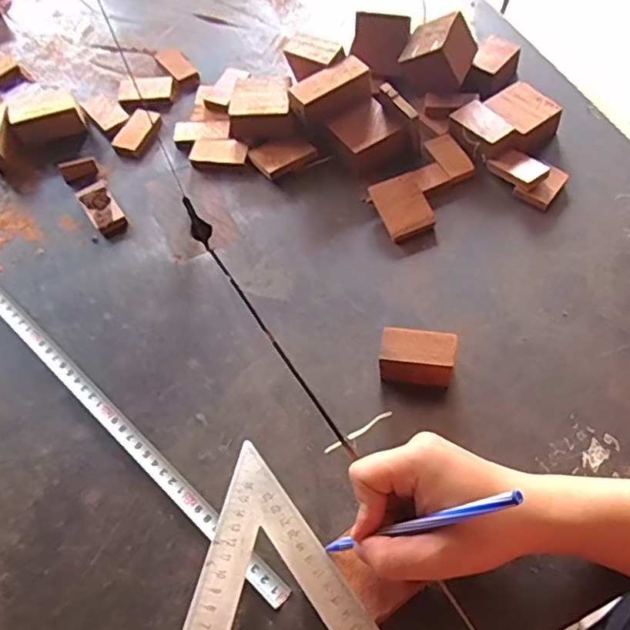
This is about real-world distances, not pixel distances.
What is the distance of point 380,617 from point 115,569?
18.6 centimetres

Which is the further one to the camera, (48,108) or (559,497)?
(48,108)

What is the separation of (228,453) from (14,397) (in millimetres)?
179

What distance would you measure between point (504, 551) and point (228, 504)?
175 mm

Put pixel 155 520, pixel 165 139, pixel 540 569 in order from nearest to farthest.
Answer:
pixel 540 569 < pixel 155 520 < pixel 165 139

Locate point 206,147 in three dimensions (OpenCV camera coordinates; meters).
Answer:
(-0.103, -0.161, 0.613)

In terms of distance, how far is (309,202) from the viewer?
0.571 meters

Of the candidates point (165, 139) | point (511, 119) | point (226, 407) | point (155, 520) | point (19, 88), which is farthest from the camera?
point (19, 88)

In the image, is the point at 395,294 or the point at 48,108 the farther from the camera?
the point at 48,108

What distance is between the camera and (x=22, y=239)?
0.580 m

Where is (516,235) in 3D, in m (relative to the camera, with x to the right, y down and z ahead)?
(0.184, -0.071, 0.517)

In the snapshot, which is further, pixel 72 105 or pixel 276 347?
pixel 72 105

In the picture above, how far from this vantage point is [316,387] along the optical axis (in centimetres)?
45.4

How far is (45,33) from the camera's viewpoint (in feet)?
2.557

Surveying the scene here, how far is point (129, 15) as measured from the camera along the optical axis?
777 mm

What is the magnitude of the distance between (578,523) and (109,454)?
13.01 inches

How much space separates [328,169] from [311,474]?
311 millimetres

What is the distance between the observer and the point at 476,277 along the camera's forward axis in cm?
49.4

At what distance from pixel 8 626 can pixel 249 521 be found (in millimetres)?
175

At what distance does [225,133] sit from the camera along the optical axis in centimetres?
61.7

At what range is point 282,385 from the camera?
460 millimetres

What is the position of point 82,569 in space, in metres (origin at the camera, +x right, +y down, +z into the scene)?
(-0.157, 0.175, 0.399)

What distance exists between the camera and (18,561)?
40.8 cm
